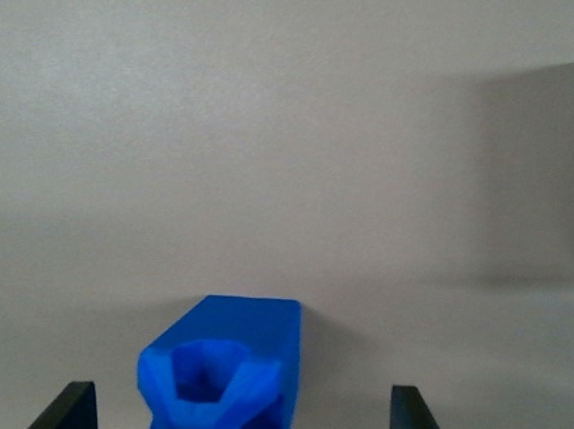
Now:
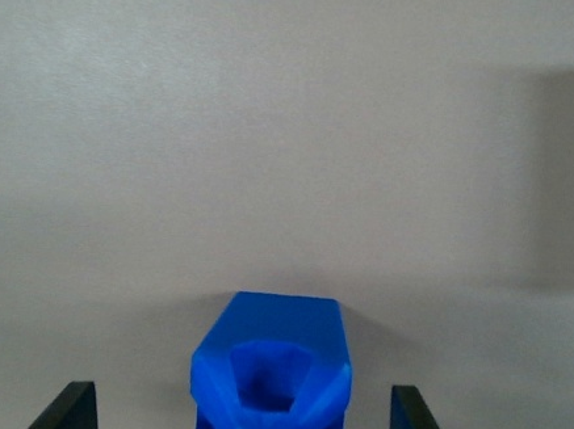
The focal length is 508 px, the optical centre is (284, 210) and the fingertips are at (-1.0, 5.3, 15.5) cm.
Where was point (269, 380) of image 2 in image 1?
[212, 375]
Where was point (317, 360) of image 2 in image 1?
[249, 356]
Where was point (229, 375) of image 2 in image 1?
[168, 371]
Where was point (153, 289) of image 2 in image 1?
[130, 295]
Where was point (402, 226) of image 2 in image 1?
[358, 228]
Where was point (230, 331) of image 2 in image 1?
[182, 331]
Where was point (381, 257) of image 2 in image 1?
[339, 259]
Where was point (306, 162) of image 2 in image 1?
[265, 172]
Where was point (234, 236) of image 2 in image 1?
[202, 244]
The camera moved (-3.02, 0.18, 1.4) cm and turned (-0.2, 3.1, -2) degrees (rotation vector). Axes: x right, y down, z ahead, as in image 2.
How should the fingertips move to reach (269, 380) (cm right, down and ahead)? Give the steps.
In image 1: (212, 375)
Lens distortion: small
Corrected for the turn = (212, 375) rotated by (0.2, -3.1, 2) degrees = (178, 371)
Shift in x = 178 − 269 = -91 px
Pixels from centre = 178 − 284 = -106 px
Depth = (focal length × move right − pixels from centre × move ahead) / shift = (508 × (-3.02) − (-106) × 1.4) / (-91) = (-1534.16 − (-148.4)) / (-91) = -1385.76 / (-91) = 15.2 cm
Right of the camera = (x − centre x) × depth / focal length = (269 − 284) × 15.2 / 508 = -0.4 cm
Down from the camera = (y − centre y) × depth / focal length = (380 − 210) × 15.2 / 508 = 5.1 cm
From the fingertips = (right, down, depth) − fingertips = (-0.4, 5.1, 15.2) − (-1.0, 5.3, 15.5) = (0.6, -0.2, -0.3) cm
If I closed now, would that point be between the fingertips? yes
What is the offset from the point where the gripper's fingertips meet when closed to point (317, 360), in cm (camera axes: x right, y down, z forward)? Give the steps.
In image 1: (249, 356)
Lens distortion: small
Corrected for the turn = (249, 356) rotated by (0.2, -3.1, 2) degrees = (216, 353)
Shift in x = 216 − 317 = -101 px
Pixels from centre = 216 − 284 = -68 px
Depth = (focal length × move right − pixels from centre × move ahead) / shift = (508 × (-3.02) − (-68) × 1.4) / (-101) = (-1534.16 − (-95.2)) / (-101) = -1438.96 / (-101) = 14.2 cm
Right of the camera = (x − centre x) × depth / focal length = (317 − 284) × 14.2 / 508 = 0.9 cm
Down from the camera = (y − centre y) × depth / focal length = (360 − 210) × 14.2 / 508 = 4.2 cm
From the fingertips = (right, down, depth) − fingertips = (0.9, 4.2, 14.2) − (-1.0, 5.3, 15.5) = (1.9, -1.1, -1.3) cm
If I closed now, would that point be between the fingertips? maybe
